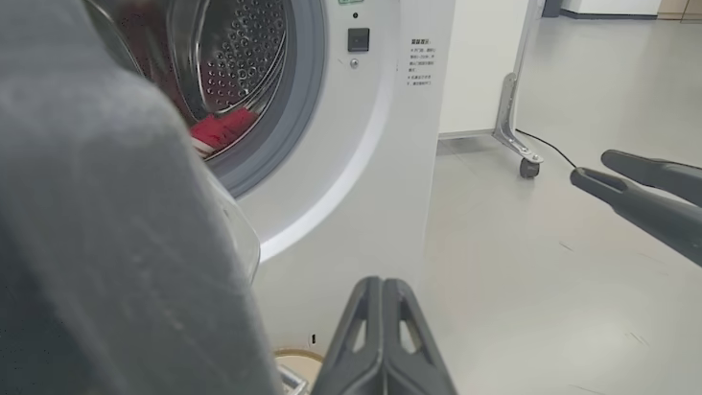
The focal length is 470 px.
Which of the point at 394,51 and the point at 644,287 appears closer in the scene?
the point at 394,51

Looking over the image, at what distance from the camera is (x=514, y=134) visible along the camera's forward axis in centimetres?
123.3

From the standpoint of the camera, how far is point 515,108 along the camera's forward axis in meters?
1.256

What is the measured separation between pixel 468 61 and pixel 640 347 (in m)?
0.720

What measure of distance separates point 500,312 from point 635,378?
0.689ft

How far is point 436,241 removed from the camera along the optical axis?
0.904m

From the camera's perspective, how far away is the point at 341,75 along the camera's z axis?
434 millimetres

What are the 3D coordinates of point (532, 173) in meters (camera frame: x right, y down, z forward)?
(0.450, -0.059, 1.133)

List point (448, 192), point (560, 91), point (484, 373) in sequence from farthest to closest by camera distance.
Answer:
point (560, 91)
point (448, 192)
point (484, 373)

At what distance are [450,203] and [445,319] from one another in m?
0.345

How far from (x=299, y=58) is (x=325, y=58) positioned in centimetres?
2.5

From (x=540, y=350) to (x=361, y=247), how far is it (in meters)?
0.354

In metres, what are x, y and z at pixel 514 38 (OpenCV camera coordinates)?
(0.395, -0.382, 1.110)

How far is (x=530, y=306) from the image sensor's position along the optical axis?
0.761 m

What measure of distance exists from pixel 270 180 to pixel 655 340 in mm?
653

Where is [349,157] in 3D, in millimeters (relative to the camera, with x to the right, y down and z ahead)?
(-1, -40, 479)

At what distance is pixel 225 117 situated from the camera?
496mm

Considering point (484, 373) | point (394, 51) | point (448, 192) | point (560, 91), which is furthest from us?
point (560, 91)

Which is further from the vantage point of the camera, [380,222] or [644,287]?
[644,287]

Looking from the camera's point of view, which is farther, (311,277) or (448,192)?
(448,192)

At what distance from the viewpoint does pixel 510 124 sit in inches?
49.55

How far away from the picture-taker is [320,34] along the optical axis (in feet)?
1.329

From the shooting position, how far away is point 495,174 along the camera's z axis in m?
1.136
